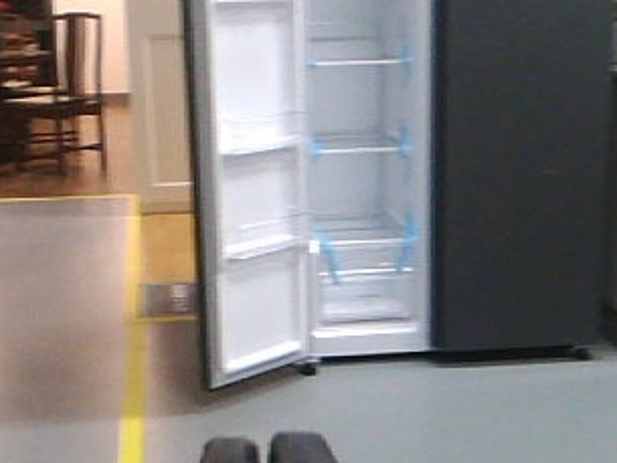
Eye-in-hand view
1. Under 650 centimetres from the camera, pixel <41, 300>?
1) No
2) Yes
2
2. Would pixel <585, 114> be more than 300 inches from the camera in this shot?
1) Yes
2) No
2
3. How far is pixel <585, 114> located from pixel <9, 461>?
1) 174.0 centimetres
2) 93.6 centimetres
1
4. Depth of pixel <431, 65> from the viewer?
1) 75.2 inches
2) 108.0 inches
2
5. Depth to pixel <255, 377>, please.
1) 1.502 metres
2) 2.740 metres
2
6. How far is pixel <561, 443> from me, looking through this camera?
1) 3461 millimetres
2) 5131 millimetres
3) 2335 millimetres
3
